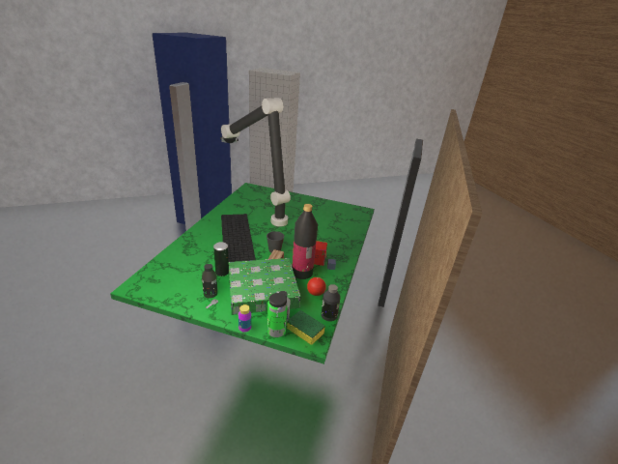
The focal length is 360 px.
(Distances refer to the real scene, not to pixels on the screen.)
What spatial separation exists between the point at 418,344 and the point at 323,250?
1.849 ft

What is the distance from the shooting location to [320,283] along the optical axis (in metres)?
1.325

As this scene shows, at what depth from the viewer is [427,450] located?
1.751 m

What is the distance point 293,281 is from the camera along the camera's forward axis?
1.330m

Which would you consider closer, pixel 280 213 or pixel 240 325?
pixel 240 325

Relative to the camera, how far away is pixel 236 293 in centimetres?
125.1

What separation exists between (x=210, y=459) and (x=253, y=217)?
3.795ft

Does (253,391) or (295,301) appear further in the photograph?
(253,391)

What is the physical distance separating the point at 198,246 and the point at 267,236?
0.313 m

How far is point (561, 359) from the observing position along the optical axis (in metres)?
2.322

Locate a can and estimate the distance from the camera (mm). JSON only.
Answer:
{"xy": [221, 259], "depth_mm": 1364}

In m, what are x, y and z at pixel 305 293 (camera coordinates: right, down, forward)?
(-0.013, 0.235, 1.365)

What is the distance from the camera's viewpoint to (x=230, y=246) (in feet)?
5.122

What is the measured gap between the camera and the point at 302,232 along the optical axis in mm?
1323

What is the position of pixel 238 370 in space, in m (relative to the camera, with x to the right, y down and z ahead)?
(-0.410, 0.801, 2.055)

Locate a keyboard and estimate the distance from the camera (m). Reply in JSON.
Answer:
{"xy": [238, 237], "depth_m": 1.632}

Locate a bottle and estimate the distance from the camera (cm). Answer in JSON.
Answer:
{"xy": [244, 319], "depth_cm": 114.7}

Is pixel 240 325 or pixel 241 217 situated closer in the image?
pixel 240 325

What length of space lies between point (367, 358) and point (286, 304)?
1.295m

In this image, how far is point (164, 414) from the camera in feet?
5.920
